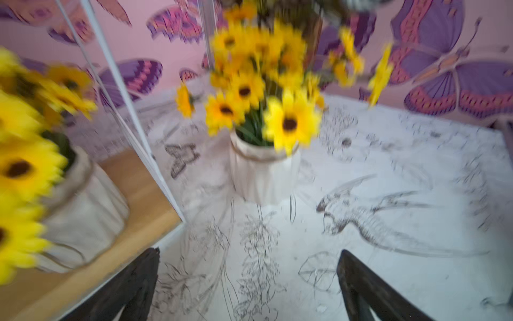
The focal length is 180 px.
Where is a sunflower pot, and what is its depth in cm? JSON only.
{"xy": [264, 172], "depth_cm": 19.4}
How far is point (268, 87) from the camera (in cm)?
15.7
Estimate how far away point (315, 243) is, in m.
0.195
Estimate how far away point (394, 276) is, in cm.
16.8
